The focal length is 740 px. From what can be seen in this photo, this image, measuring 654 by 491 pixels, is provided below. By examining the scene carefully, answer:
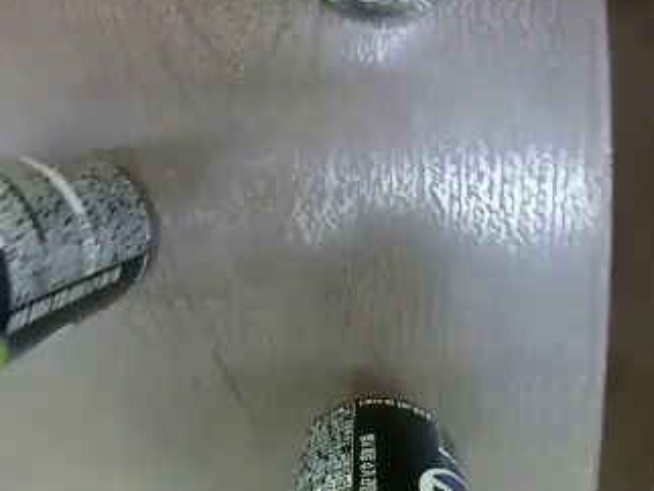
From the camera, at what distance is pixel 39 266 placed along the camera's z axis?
15.2 cm

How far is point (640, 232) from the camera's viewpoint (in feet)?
0.73

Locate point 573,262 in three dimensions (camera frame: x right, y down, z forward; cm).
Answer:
(8.1, 0.4, 23.5)

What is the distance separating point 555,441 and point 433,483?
4.39 inches

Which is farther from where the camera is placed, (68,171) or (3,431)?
(3,431)

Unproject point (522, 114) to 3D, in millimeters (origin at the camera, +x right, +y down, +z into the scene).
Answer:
(62, -43, 229)

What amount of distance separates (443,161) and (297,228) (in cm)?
5.2

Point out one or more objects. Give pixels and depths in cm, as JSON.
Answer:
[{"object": "long brown tray", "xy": [303, 222], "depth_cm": 23.9}]

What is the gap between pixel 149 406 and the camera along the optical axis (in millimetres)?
252

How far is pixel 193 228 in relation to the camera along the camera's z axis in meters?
0.24

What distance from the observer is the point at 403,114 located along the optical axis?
0.23 m

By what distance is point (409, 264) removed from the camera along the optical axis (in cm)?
23.8

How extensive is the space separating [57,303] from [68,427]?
11.1 centimetres

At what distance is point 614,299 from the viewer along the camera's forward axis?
23.5 centimetres

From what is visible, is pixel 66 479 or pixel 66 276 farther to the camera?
pixel 66 479

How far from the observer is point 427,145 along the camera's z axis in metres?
0.23

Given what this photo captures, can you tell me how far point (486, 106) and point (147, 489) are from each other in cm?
18.1

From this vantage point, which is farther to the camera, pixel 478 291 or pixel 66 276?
pixel 478 291
